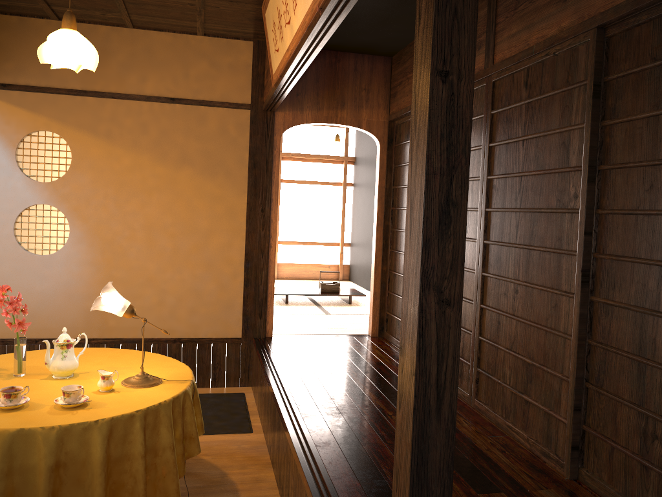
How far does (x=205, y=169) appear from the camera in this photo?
494 centimetres

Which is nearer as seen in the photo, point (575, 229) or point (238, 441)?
point (575, 229)

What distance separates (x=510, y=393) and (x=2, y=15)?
183 inches

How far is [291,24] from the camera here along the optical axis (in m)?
3.18

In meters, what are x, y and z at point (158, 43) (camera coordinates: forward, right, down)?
(4.81, -1.45, -1.58)

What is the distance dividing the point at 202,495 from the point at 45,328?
2366 millimetres

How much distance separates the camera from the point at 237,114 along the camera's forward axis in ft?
16.3

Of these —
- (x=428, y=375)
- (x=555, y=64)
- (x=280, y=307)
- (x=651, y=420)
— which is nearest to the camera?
(x=428, y=375)

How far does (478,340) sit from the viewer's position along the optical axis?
11.3 ft

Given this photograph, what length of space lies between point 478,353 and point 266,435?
156 centimetres

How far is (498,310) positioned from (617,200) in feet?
3.39

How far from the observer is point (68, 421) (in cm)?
232

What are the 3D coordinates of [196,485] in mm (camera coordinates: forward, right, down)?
(3260, -767, 1442)

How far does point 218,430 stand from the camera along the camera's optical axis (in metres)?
4.08

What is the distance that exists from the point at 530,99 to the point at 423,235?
2039mm

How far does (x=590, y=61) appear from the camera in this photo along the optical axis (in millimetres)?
2518

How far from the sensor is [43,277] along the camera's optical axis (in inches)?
185

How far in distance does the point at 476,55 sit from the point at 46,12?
10.8 feet

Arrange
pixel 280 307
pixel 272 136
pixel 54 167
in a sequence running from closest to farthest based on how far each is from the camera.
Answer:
pixel 272 136, pixel 280 307, pixel 54 167

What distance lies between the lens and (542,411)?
281cm

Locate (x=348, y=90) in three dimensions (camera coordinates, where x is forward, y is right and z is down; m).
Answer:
(5.18, 0.16, -1.27)

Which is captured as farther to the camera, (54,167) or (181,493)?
(54,167)

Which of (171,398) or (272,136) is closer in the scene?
(171,398)
